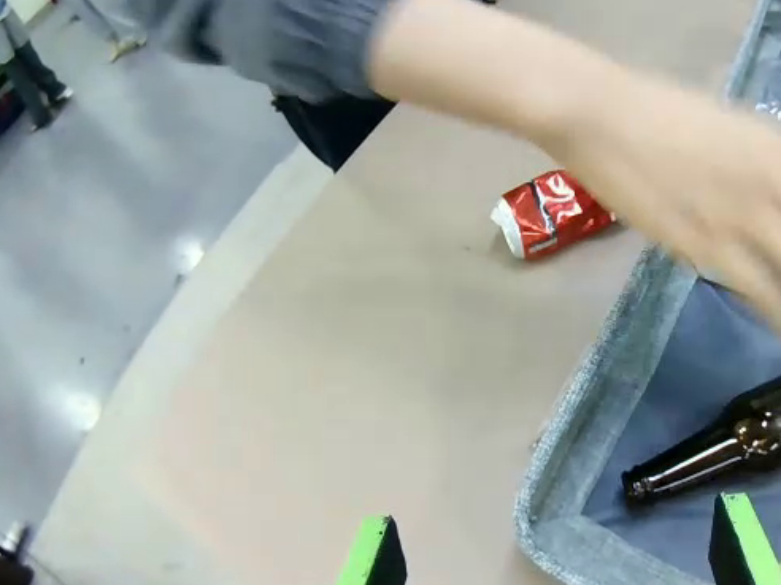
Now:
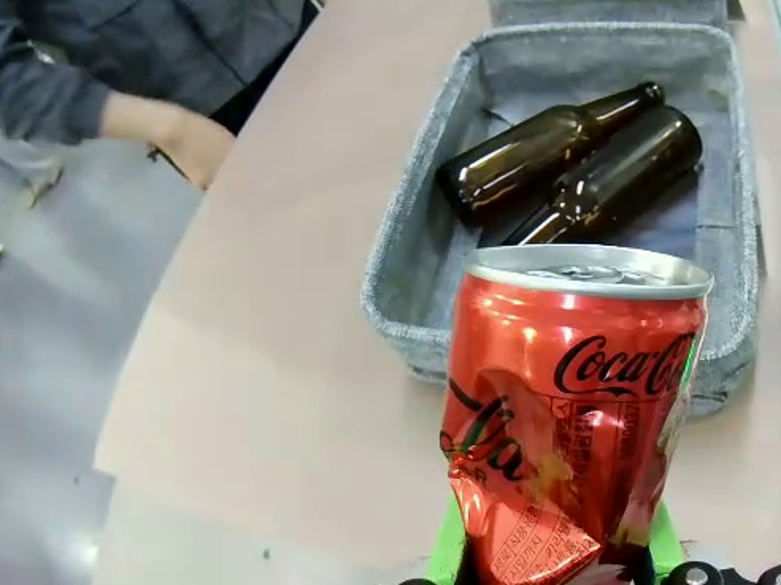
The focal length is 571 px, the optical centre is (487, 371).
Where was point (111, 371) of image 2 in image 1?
[147, 261]
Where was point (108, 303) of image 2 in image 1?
[163, 188]
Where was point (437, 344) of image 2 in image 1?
out of view
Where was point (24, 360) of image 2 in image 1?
[62, 217]
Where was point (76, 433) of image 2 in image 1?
[95, 312]
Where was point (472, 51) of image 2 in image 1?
hidden
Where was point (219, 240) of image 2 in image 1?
[326, 267]
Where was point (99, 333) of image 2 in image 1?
[145, 216]
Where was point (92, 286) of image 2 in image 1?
[152, 164]
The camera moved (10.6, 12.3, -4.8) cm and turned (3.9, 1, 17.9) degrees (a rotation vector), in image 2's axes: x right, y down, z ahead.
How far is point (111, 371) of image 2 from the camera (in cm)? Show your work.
Match in image 1: (147, 261)
Lens distortion: too large to triangulate
Estimated depth ≈ 186.1 cm
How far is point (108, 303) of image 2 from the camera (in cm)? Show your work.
Match in image 1: (163, 188)
Lens distortion: too large to triangulate
Estimated depth ≈ 204.7 cm
